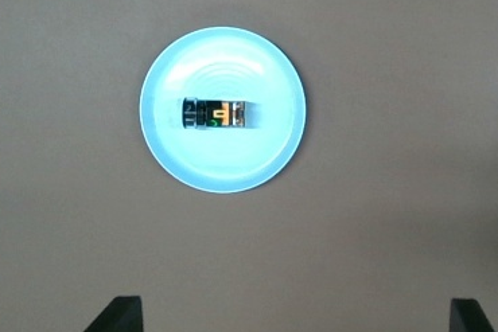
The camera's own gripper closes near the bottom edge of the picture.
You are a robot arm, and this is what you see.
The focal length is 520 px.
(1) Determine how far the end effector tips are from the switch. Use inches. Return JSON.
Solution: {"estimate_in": 17}
